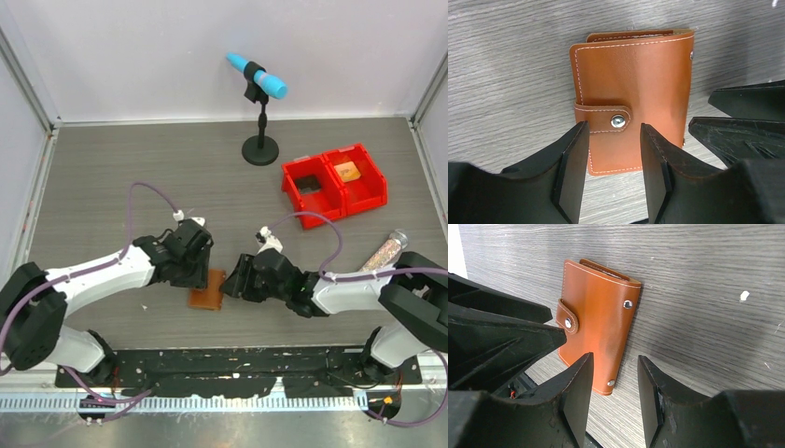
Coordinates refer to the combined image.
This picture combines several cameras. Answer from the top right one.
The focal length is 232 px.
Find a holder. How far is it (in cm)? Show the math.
Pixel: (634, 93)
Opposite edges: (573, 105), (688, 99)
Size in pixels = sqrt((688 - 573)^2 + (105 - 99)^2) = 115 px
Actual size: about 8.0 cm
Distance from the camera = focal length * actual size / size in pixels = 232 * 8.0 / 115 = 16.1 cm
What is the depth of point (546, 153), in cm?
9.2
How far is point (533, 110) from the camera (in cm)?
16.3
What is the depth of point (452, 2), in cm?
12.6
